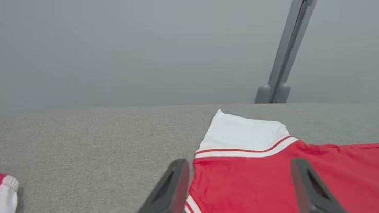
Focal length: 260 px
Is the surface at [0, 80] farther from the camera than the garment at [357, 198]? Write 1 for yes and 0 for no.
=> 1
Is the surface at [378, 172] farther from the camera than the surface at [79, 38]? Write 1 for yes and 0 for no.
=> 0
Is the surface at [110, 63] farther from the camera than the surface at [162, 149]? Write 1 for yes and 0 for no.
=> 1
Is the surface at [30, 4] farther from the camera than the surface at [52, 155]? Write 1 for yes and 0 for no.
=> 1
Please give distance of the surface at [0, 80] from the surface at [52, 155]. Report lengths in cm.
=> 40.9 centimeters.
